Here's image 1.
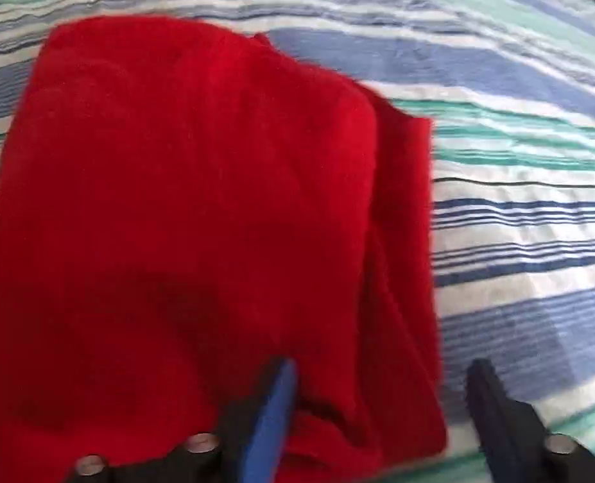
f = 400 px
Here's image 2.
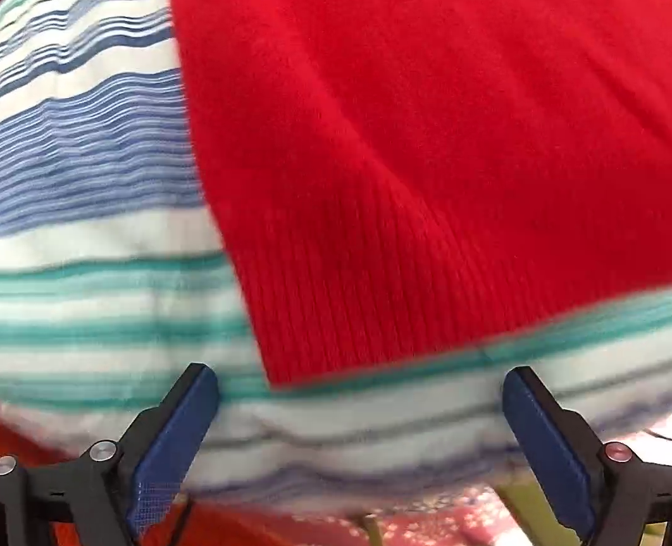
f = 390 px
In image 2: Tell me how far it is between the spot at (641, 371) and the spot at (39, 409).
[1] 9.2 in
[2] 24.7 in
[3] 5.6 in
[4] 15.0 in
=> [1]
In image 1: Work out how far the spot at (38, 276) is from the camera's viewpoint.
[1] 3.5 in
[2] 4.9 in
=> [2]
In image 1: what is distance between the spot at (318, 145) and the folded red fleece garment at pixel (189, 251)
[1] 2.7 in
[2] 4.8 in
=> [1]
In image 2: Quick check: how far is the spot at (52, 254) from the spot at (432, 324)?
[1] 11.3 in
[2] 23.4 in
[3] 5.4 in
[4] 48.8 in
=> [3]
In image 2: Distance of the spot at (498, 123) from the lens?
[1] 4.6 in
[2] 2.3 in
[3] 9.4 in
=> [1]
